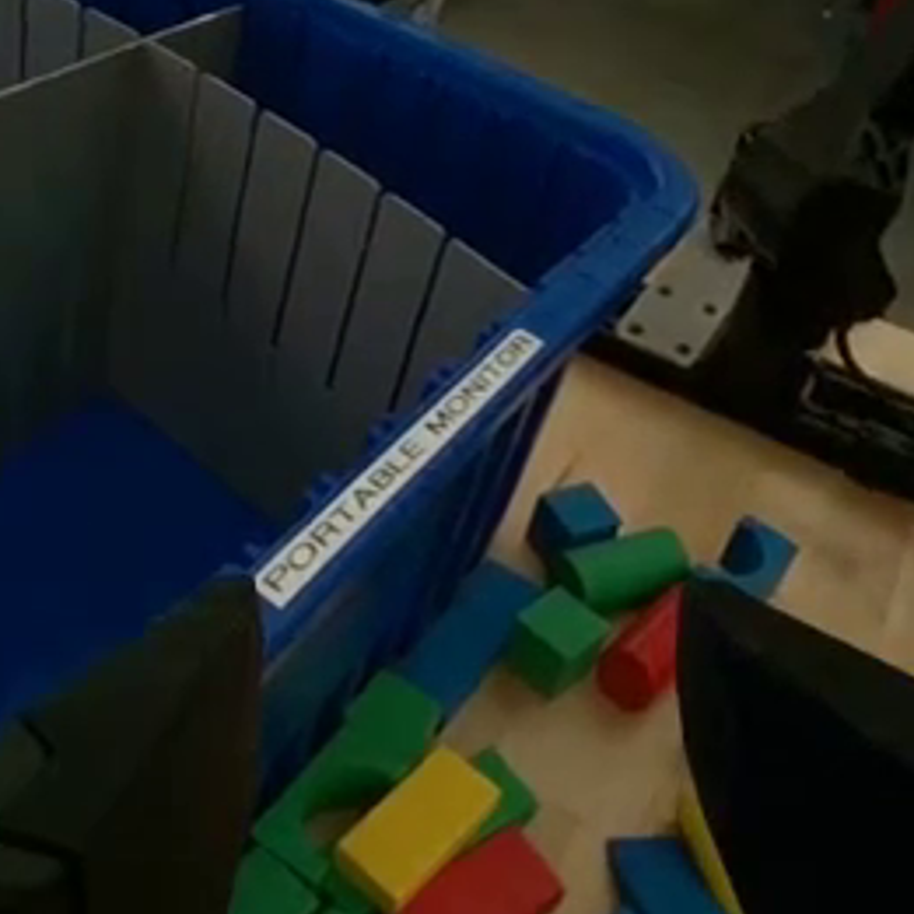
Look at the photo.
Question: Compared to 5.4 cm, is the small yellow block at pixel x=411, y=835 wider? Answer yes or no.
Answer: No

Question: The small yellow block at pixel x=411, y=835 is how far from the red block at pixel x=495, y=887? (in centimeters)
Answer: 3.7

